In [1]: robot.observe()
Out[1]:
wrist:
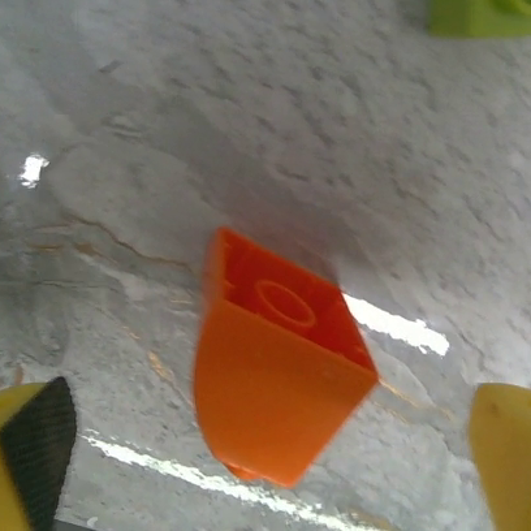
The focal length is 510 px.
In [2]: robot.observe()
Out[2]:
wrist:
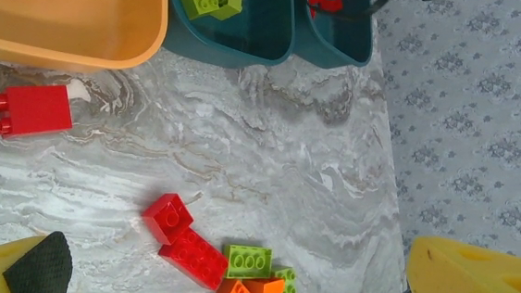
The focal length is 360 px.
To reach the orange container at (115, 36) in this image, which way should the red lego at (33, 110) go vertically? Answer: up
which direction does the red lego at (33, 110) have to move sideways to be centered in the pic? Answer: right
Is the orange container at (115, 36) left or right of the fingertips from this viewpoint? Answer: left
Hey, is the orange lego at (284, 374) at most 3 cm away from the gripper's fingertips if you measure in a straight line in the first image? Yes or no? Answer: Yes
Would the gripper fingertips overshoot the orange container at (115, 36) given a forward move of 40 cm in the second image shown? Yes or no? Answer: Yes
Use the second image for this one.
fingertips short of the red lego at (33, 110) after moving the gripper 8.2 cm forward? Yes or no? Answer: Yes
